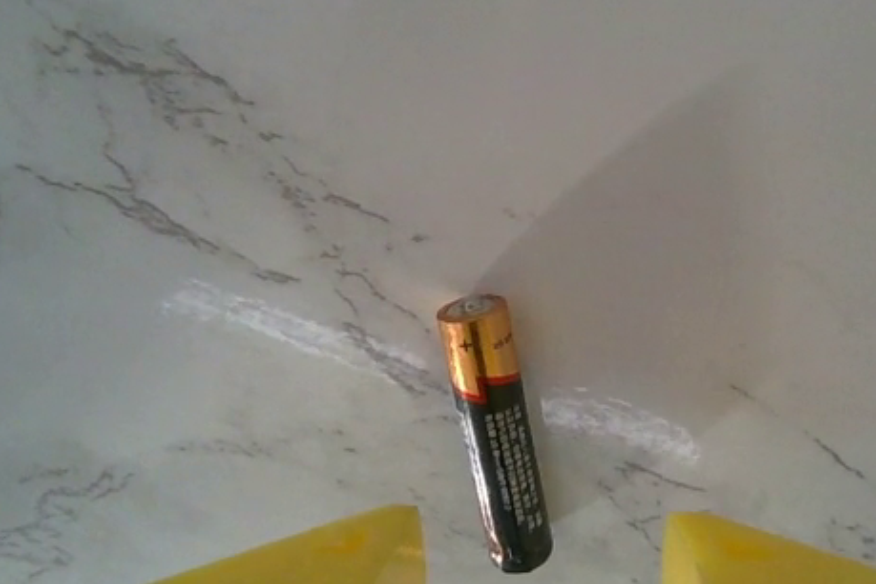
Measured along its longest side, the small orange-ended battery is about 1.8 in.
